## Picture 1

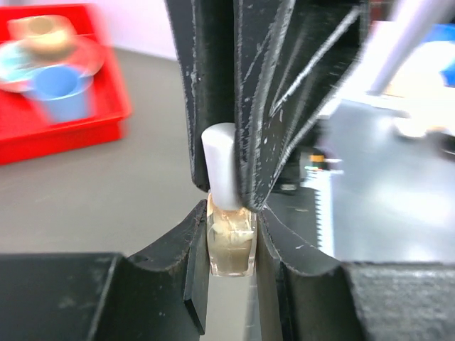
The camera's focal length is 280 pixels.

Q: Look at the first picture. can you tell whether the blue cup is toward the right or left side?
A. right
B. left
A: B
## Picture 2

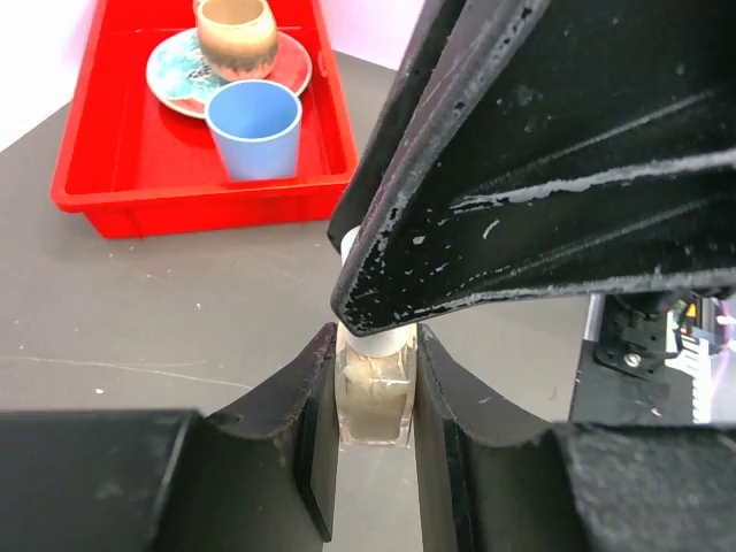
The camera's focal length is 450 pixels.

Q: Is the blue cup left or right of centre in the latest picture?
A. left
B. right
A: A
